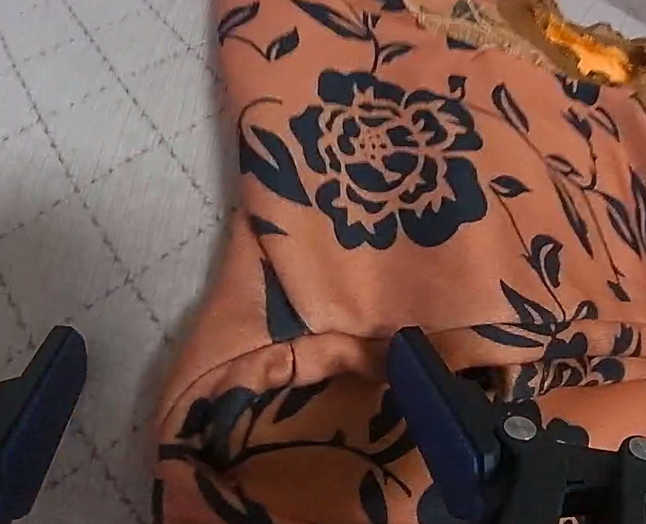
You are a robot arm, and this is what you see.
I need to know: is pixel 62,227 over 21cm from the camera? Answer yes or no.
No.
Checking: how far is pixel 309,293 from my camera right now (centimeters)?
12.3cm.
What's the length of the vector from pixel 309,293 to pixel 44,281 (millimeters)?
77mm.
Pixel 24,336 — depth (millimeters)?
112mm.
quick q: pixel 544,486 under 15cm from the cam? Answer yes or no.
Yes.
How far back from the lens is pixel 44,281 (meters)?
0.120m.
